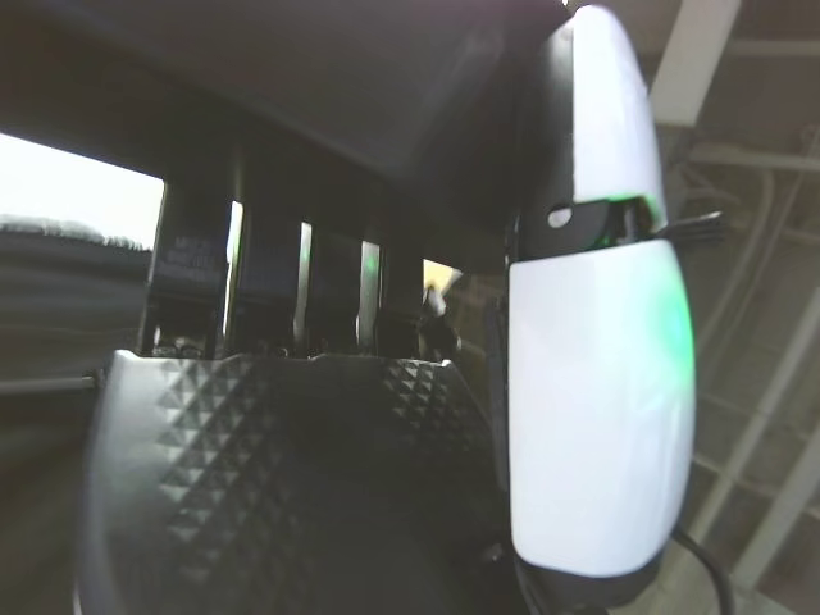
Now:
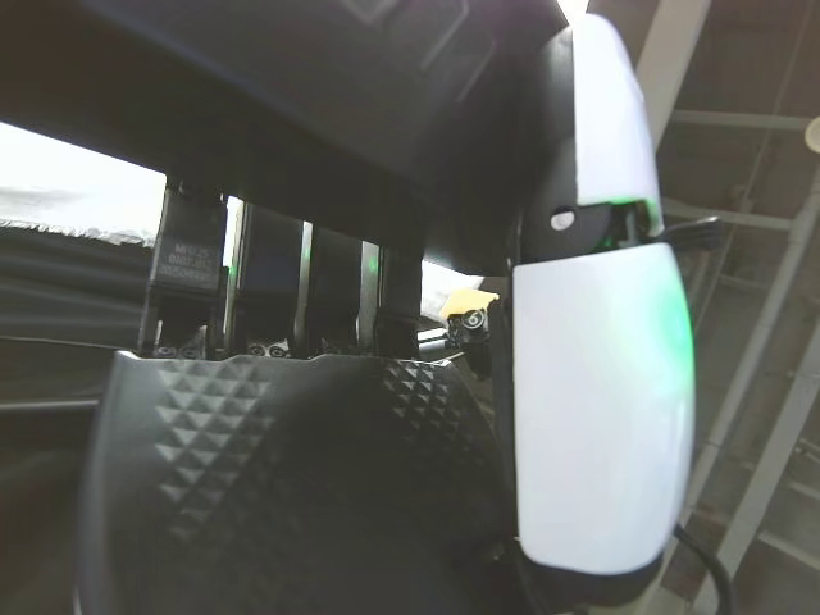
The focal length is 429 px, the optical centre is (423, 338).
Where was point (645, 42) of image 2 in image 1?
out of view
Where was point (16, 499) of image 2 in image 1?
out of view
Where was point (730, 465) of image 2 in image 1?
[781, 436]
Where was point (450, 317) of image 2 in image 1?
hidden
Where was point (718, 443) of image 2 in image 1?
[767, 413]
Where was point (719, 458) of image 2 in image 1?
[768, 428]
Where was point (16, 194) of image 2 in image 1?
out of view
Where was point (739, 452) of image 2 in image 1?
[792, 423]
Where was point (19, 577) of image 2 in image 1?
out of view
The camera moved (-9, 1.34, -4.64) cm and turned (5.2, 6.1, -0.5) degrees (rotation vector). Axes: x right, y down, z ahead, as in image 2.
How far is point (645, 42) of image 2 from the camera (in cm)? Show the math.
Same point in image 1: out of view, so can't triangulate
Depth ≈ 203.3 cm
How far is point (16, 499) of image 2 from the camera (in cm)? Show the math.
Same point in image 1: out of view, so can't triangulate
Depth ≈ 40.0 cm
